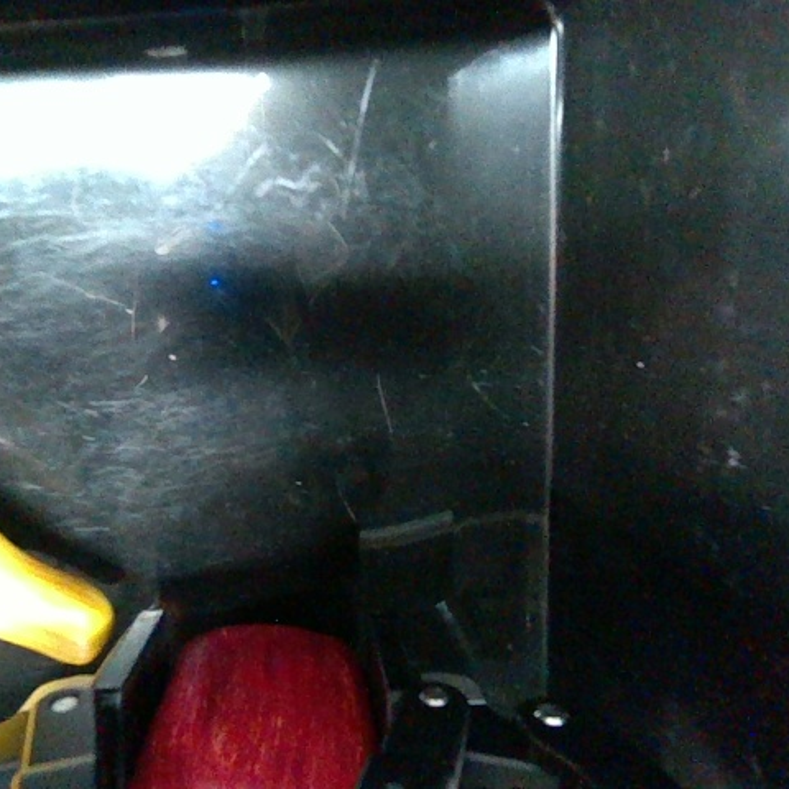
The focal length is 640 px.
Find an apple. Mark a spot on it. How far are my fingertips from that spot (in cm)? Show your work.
Where the fingertips would meet: at (267, 642), depth ~ 16.4 cm
Apple: at (253, 710), depth ~ 12.1 cm
Ahead = object depth - fingertip depth = 12.1 - 16.4 = -4.3 cm
Right of the fingertips ~ 0.0 cm
Down from the fingertips ~ -0.3 cm
Total distance = sqrt(ahead**2 + right**2 + down**2) = sqrt((-4.3)**2 + 0.0**2 + (-0.3)**2) = 4.3 cm
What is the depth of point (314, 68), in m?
0.14
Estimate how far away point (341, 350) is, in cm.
15.5
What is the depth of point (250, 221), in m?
0.14
